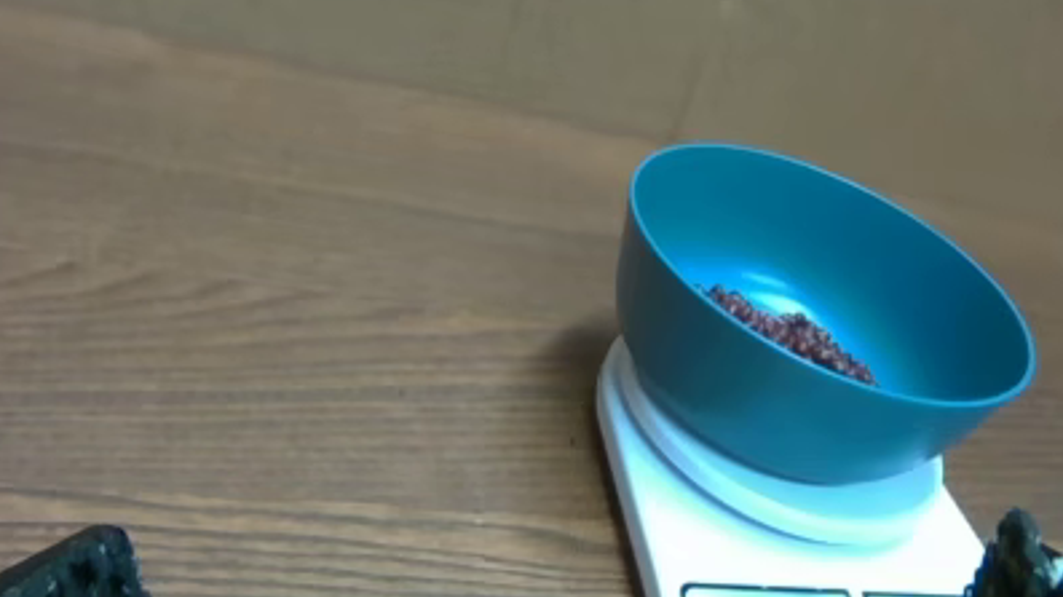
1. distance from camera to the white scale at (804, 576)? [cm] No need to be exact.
31
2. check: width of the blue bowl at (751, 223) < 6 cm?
no
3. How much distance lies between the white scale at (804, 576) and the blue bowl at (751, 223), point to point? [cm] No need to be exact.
17
